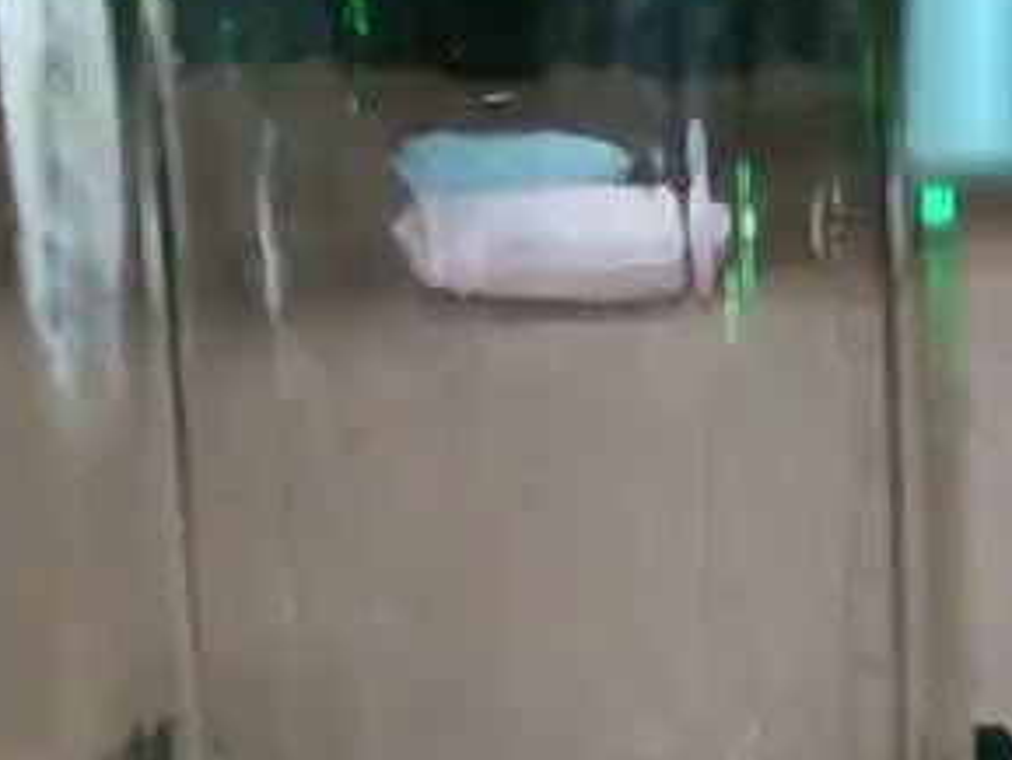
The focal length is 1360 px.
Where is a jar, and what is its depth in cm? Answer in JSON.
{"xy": [488, 278], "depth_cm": 10.2}
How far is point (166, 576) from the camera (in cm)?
10.4
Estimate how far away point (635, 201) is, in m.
0.103
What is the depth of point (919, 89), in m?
0.085
